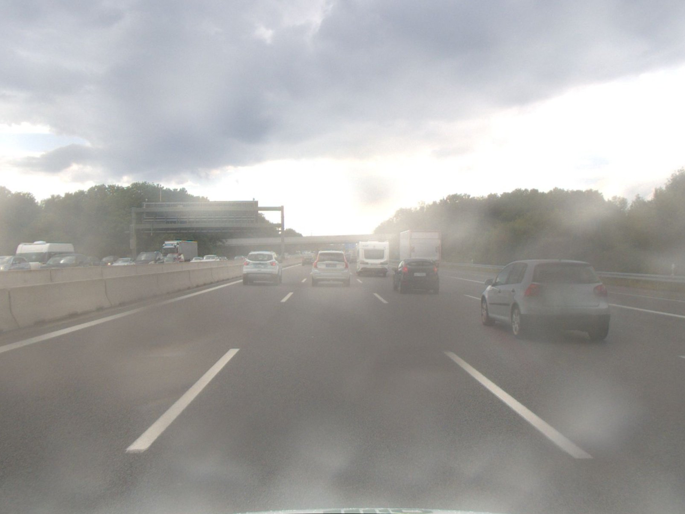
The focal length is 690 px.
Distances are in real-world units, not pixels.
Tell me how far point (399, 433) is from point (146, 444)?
214 centimetres

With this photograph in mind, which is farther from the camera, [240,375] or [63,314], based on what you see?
[63,314]

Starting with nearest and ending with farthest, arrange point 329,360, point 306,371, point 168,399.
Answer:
point 168,399, point 306,371, point 329,360

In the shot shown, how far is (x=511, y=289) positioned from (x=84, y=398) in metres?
9.12

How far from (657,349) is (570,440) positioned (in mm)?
6720

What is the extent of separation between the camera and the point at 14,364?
957 cm

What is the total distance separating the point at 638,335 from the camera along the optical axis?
13.9 metres

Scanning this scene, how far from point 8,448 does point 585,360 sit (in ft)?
27.1

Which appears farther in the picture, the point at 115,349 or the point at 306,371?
the point at 115,349

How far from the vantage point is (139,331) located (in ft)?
46.0

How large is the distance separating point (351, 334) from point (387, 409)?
22.5 feet

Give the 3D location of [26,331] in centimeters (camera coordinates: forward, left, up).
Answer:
(1395, 637, -143)

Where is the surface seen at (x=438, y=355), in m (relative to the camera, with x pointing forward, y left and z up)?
(10.80, -1.50, -1.46)

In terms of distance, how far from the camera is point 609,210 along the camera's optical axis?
227ft

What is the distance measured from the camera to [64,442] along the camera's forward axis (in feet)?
18.5

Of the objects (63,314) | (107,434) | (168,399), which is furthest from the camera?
(63,314)

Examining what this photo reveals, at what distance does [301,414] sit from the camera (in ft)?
22.0

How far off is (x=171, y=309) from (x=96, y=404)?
41.0ft

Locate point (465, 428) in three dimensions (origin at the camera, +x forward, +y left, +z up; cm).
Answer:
(625, -111, -147)

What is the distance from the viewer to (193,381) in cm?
844

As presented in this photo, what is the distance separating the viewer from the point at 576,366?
995 centimetres

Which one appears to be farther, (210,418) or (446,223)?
(446,223)

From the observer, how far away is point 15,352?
1076 cm
